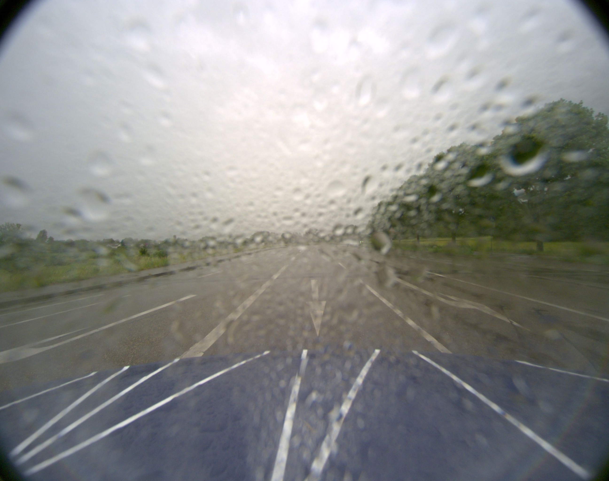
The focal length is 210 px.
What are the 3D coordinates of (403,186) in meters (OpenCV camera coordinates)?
(16.15, -9.27, 35.24)

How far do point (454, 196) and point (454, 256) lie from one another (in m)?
9.33

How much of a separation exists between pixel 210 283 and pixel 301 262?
7557 millimetres

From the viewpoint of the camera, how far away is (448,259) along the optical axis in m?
18.7

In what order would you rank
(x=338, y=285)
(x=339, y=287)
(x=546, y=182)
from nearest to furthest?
(x=339, y=287) < (x=338, y=285) < (x=546, y=182)

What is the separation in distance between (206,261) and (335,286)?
49.9 feet

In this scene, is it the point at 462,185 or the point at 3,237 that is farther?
the point at 3,237

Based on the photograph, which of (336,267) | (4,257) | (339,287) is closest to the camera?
(339,287)

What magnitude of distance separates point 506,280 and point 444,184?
1942 centimetres

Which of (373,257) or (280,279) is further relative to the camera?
(373,257)

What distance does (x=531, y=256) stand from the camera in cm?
1573

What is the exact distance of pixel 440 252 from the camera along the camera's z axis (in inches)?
768

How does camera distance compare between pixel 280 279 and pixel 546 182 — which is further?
pixel 546 182

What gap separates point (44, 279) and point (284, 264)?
39.3 ft

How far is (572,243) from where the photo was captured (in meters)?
33.0

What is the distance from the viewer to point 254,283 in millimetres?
8719

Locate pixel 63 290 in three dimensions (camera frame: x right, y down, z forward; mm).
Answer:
(-9882, 1960, 8725)

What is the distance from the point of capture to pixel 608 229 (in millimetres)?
33866

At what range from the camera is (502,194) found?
51.6ft

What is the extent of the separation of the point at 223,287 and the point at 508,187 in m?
19.9

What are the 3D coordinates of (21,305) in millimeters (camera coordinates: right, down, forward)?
(-9353, 2052, 7043)

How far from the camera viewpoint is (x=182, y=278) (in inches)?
447

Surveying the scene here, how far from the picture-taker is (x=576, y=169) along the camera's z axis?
43.6ft
